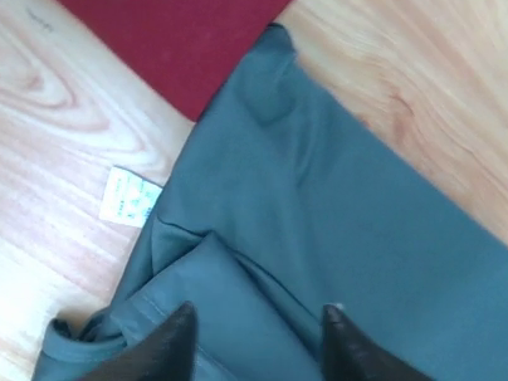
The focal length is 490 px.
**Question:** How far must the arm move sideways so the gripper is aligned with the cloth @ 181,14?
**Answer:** Just about 0.03 metres to the left.

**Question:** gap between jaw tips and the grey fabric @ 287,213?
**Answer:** Distance is 0.09 metres.

